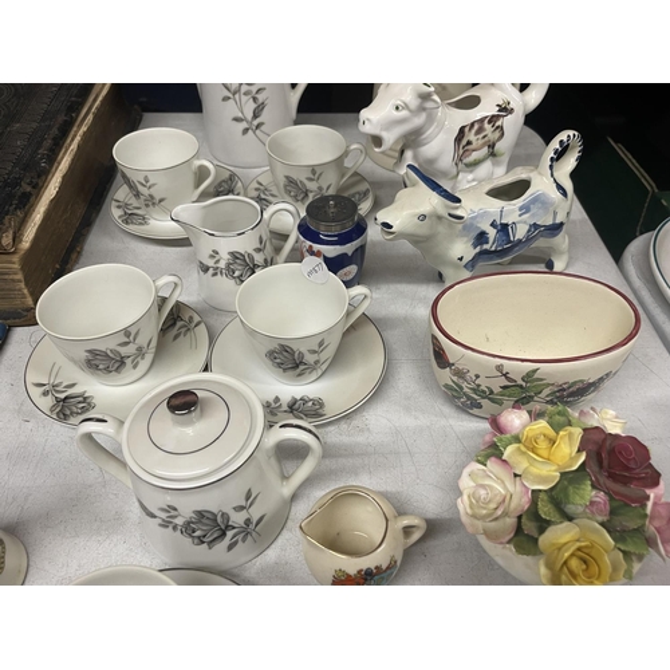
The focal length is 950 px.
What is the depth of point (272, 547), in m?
0.626
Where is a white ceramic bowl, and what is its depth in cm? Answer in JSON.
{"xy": [529, 339], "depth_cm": 73.3}
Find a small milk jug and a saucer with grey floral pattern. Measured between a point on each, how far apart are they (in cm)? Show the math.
Small milk jug: pixel (232, 243), depth ≈ 74.5 cm
Saucer with grey floral pattern: pixel (103, 398), depth ≈ 70.0 cm
Gap across the image ≈ 14.8 cm
Depth gap = 74.5 - 70.0 = 4.5 cm
Straight-line distance = √(gap across the image² + depth gap²) = √(14.8² + 4.5²) = 15.5 cm
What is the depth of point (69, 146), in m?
0.838
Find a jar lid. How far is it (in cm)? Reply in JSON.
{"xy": [193, 430], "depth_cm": 57.5}
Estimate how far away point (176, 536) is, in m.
0.588
